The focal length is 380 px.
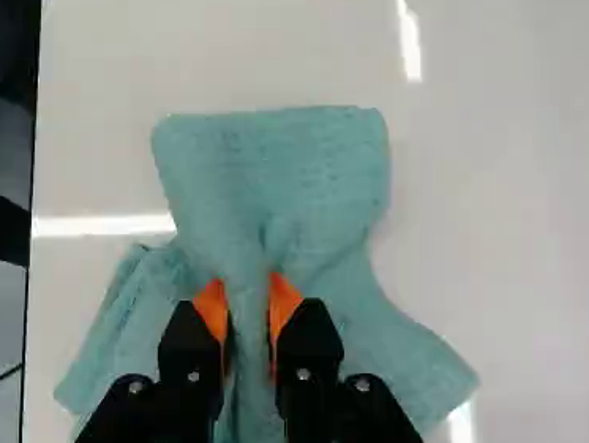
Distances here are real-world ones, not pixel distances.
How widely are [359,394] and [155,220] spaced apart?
0.145m

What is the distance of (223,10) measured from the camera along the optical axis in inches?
9.54

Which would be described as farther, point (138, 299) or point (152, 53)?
point (152, 53)

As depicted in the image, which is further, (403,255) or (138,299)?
(403,255)

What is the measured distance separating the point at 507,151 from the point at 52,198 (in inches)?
10.78

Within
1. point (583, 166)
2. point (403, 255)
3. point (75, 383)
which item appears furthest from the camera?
point (583, 166)

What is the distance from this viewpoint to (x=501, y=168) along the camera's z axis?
24.3cm

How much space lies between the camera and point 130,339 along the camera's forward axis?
7.02 inches

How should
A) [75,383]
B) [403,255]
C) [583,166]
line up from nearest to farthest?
[75,383] → [403,255] → [583,166]

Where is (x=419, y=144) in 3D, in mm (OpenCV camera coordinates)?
(74, -46, 240)

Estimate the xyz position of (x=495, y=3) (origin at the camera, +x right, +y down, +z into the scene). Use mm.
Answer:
(130, -143, 265)

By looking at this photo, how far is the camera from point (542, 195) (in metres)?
0.243

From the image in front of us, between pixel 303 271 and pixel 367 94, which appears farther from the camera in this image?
pixel 367 94

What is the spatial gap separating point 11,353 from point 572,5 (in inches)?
47.36

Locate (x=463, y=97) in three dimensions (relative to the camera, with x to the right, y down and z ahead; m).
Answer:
(0.103, -0.077, 0.250)

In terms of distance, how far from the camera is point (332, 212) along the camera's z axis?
0.688ft

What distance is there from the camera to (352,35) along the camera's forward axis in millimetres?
250

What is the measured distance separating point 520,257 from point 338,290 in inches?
4.35

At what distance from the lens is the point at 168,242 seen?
20.0cm

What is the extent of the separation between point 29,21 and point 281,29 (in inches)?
19.09

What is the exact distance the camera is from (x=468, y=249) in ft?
0.759

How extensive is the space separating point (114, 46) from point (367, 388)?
0.779 feet

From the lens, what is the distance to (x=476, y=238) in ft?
0.765
